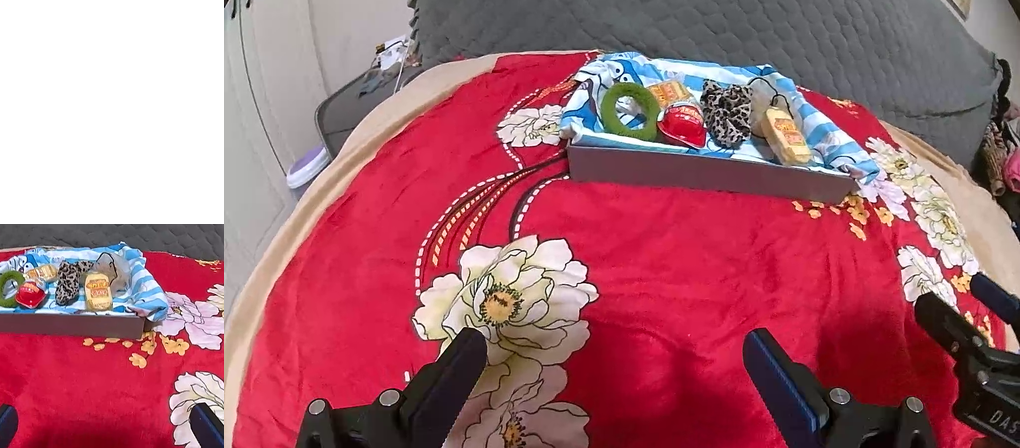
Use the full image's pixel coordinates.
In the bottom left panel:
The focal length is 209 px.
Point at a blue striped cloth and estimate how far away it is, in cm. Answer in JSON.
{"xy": [141, 291], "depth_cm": 31.2}
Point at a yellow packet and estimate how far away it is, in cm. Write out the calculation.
Pixel: (98, 291)
Opposite edges: (84, 293), (110, 290)
Apparent span = √((110 − 84)² + (293 − 290)²) = 26 px
Physical span ≈ 4.0 cm
Distance from the camera = focal length × physical span ÷ apparent span = 209 × 4.0 ÷ 26 = 32.2 cm
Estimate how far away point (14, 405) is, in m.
0.205
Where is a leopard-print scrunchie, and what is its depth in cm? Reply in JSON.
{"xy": [68, 284], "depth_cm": 33.0}
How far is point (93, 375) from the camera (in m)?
0.238
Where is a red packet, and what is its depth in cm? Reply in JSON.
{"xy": [30, 296], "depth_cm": 32.3}
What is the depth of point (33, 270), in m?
0.388
